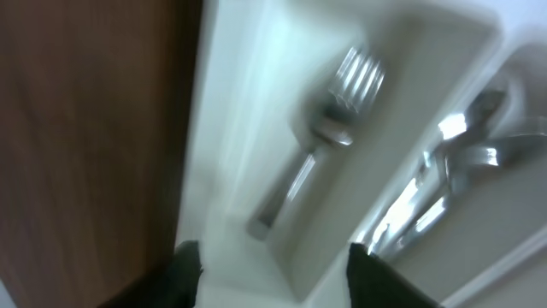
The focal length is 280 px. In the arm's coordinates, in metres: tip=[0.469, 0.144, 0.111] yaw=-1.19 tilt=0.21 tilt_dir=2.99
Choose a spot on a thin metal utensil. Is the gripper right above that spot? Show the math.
Thin metal utensil: pixel (355, 84)
Going straight down, the gripper lands at: (290, 108)
Error right in the image ~ 0.040 m
Error up in the image ~ 0.020 m
Image right, in the arm's axes = (cos(yaw), sin(yaw)) = (cos(-1.19), sin(-1.19)) = (0.372, -0.928)
Image up, in the arm's axes = (-sin(yaw), cos(yaw)) = (0.928, 0.372)
Move = error right * image right + error up * image up = 0.040 * (0.372, -0.928) + 0.020 * (0.928, 0.372) = (0.033, -0.030) m
New position = tip + move = (0.469, 0.144) + (0.033, -0.030) = (0.502, 0.114) m
Distance to move = sqrt(0.033**2 + (-0.030)**2) = 0.045 m
Lined up (within 0.02 m)? 0.045 >= 0.02, so no
